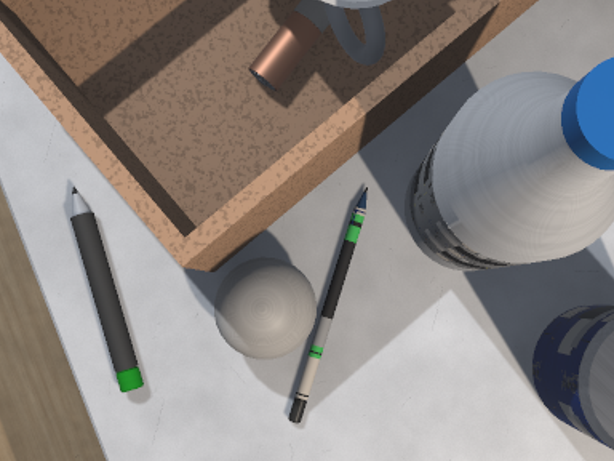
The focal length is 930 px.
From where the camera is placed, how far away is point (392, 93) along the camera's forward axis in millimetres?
441

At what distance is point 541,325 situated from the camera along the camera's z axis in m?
0.54

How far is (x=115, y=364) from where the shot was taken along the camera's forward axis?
0.54 m

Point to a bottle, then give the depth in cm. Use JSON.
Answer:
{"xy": [539, 164], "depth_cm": 30.1}

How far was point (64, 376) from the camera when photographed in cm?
148.7

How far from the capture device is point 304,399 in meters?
0.54

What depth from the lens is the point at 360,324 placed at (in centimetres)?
54.6

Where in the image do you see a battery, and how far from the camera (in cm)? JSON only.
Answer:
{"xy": [290, 44], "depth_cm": 53.4}

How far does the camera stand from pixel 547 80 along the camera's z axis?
347 millimetres
